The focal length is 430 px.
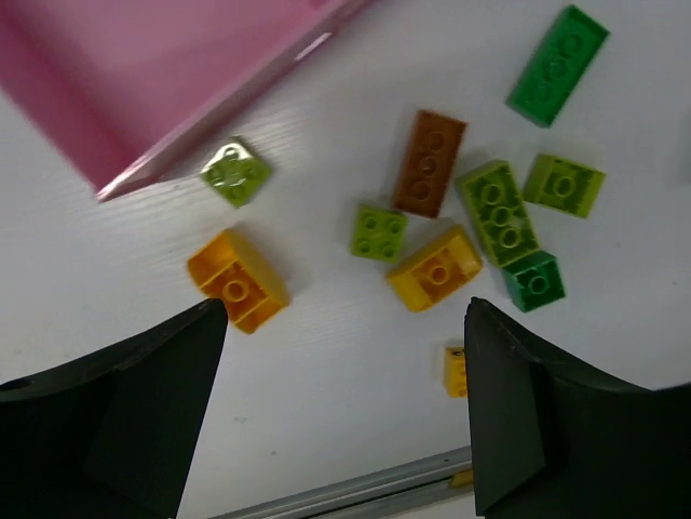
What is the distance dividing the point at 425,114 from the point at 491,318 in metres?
0.18

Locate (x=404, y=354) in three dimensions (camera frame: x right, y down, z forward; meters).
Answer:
(0.044, 0.068, 0.319)

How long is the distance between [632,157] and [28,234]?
1.339 ft

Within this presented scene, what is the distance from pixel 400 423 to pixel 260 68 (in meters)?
0.27

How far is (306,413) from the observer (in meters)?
0.33

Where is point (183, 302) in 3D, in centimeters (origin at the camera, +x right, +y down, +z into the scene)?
(-11.3, 2.7, 29.5)

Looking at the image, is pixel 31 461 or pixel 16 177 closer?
pixel 31 461

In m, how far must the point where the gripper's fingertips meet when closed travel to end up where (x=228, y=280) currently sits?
0.12

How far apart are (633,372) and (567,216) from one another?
0.15 m

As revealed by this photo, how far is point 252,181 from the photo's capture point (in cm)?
25.6

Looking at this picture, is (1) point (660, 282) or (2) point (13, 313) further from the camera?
(1) point (660, 282)

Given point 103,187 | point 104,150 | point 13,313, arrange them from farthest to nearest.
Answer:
point 13,313 → point 104,150 → point 103,187

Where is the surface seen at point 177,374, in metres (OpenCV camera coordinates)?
(-0.045, 0.030, 0.114)

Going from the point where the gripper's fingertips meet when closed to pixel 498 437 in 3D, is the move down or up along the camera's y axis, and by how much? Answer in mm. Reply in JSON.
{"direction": "down", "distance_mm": 25}

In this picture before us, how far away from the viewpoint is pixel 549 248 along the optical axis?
0.30 meters

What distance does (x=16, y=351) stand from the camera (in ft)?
0.97

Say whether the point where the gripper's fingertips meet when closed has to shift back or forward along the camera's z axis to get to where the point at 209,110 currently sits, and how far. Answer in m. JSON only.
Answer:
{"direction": "forward", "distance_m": 0.044}

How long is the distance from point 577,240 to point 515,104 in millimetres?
110

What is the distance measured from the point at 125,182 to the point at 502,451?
0.20 meters

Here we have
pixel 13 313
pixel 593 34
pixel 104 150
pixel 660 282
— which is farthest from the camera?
pixel 660 282

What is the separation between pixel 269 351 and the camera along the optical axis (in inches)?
12.23

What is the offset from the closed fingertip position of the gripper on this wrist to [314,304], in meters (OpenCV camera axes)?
(-0.016, 0.012, 0.153)

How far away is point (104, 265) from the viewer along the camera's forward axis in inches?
11.17

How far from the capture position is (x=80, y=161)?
204 millimetres

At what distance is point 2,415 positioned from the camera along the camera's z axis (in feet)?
0.20

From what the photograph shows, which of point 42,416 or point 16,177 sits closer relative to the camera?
point 42,416

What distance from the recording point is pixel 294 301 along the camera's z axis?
30.1 cm
